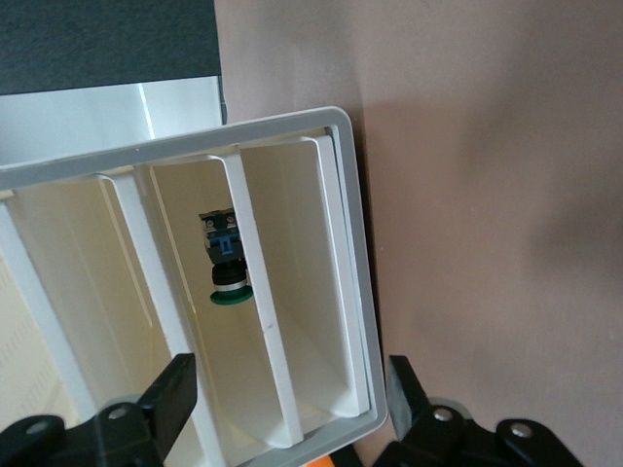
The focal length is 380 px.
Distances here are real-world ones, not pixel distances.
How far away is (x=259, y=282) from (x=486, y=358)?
0.154 m

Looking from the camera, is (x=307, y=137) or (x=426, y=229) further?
(x=307, y=137)

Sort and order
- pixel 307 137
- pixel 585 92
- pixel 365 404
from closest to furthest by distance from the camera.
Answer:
pixel 585 92 → pixel 307 137 → pixel 365 404

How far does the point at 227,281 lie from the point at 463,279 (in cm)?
18.9

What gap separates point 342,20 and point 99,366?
30.4cm

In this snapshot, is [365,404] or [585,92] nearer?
[585,92]

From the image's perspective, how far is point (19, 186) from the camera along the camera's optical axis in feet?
0.673

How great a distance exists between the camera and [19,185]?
20.5 centimetres

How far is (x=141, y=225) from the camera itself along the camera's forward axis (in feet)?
0.771

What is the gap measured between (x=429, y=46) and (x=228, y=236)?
0.199 m

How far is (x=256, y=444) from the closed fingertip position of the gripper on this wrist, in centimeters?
20.3

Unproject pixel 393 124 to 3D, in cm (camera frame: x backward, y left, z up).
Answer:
(-23.4, -4.9, 7.1)

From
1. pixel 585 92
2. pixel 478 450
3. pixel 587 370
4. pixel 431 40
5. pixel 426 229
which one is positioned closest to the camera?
pixel 478 450

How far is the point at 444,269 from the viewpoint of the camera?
0.223 meters

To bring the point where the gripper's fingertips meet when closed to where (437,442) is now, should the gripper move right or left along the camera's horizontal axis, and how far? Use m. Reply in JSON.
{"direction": "right", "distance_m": 0.042}

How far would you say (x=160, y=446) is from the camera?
119 mm

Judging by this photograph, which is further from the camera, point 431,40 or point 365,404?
point 365,404

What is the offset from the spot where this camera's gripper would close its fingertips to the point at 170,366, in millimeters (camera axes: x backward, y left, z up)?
(25, 43, 14)

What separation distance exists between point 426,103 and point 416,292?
123mm

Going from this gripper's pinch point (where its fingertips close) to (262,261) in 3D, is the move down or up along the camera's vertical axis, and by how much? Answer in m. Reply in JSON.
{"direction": "up", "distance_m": 0.046}

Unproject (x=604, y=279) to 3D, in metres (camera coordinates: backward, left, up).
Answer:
(-0.138, -0.107, -0.015)

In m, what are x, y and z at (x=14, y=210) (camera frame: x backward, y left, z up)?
(-0.213, 0.171, 0.015)

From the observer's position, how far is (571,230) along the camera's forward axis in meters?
0.145

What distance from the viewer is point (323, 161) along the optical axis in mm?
271

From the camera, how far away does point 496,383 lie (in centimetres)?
20.3

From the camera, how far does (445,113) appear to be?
0.629 ft

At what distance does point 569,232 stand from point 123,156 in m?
0.226
